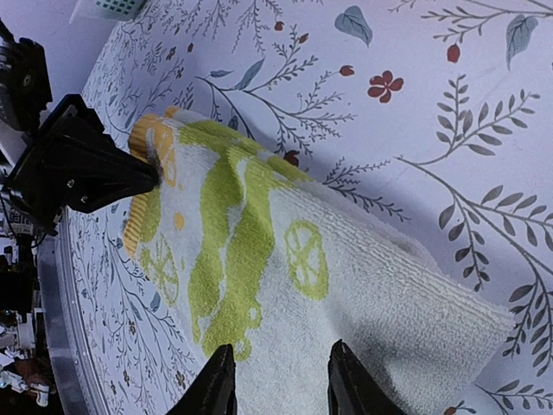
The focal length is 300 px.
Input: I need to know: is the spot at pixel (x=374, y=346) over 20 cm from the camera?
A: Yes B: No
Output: B
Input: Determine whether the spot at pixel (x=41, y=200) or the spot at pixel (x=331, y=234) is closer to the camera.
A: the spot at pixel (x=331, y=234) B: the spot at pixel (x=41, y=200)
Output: A
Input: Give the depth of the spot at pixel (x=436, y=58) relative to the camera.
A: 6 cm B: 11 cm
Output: B
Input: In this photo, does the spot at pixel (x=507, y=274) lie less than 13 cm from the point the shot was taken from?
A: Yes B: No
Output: A
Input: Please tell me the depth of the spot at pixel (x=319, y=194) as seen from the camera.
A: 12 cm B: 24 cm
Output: A
